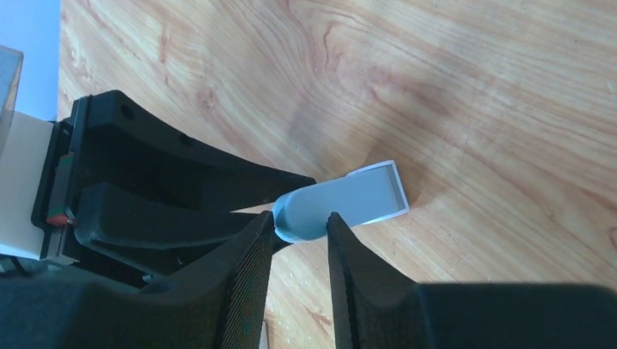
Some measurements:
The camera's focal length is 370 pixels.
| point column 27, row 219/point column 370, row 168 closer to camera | point column 27, row 219 |
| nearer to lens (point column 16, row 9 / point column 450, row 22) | point column 450, row 22 |
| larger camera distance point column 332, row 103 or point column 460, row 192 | point column 332, row 103 |
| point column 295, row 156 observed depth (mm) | 250 |
